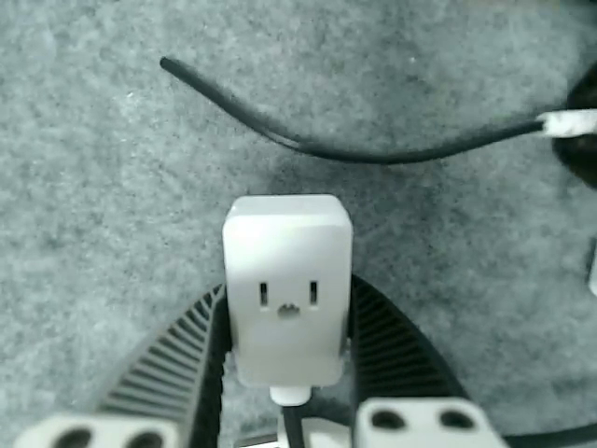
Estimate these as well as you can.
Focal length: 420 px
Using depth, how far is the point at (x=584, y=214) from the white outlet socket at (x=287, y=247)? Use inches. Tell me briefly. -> Roughly 4.3 inches in a straight line.
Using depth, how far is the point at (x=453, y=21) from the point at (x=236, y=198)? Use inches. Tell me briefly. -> Roughly 3.7 inches in a straight line.
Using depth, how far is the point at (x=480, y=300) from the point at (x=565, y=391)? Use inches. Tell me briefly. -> Roughly 1.7 inches in a straight line.
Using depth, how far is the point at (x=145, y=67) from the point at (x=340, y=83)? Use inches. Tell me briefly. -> Roughly 2.5 inches in a straight line.
